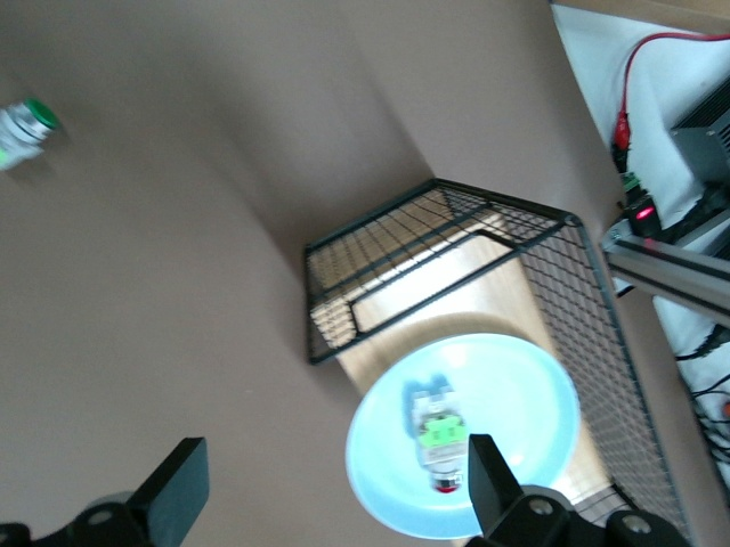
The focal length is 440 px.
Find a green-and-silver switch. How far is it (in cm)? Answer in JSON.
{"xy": [23, 127], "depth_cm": 36.8}
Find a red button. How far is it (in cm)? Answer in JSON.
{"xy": [441, 446], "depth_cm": 33.0}
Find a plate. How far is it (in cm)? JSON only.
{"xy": [519, 393], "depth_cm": 35.5}
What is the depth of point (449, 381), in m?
0.339
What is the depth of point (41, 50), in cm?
37.4
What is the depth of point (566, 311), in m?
0.348
